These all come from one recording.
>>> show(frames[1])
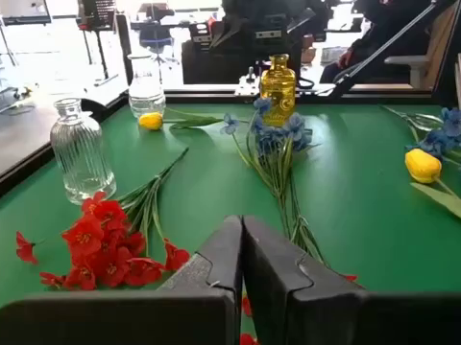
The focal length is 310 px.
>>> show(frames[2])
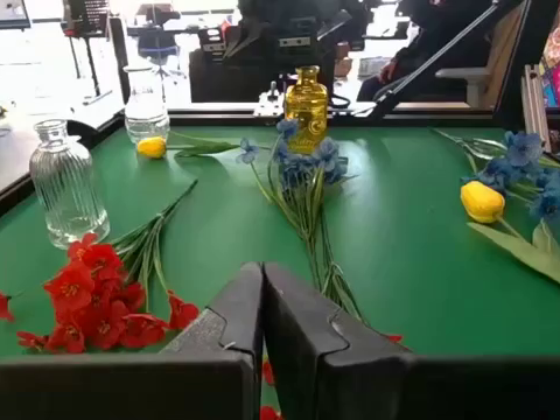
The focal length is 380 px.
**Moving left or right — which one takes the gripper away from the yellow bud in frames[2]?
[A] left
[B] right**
[A]

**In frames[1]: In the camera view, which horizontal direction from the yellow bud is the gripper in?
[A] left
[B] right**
[A]

